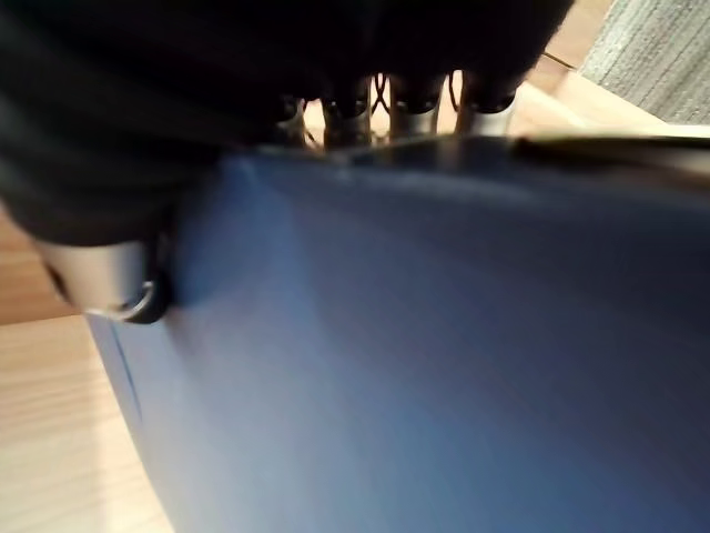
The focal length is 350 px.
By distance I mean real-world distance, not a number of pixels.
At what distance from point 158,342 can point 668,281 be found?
0.396 feet

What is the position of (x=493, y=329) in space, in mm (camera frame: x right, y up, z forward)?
(21, -6, 48)

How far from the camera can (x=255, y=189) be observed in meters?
0.065

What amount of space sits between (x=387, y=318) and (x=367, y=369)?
1.2 cm

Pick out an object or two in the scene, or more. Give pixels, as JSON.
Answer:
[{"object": "plain blue folder", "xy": [443, 354]}]

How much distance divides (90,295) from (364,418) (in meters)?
0.066

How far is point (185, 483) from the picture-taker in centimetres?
13.9

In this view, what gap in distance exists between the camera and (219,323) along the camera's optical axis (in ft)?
0.286

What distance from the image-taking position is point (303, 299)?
67mm

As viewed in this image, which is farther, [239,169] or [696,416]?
[239,169]

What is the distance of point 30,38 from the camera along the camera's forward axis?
4.3 cm

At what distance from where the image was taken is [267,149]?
62mm

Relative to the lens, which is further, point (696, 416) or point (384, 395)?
point (384, 395)

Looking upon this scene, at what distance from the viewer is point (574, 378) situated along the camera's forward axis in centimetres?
4.3

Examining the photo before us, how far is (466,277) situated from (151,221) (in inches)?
2.46

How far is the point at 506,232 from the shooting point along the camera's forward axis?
44mm

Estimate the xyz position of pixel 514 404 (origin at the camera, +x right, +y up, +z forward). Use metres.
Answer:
(0.024, -0.017, 0.049)
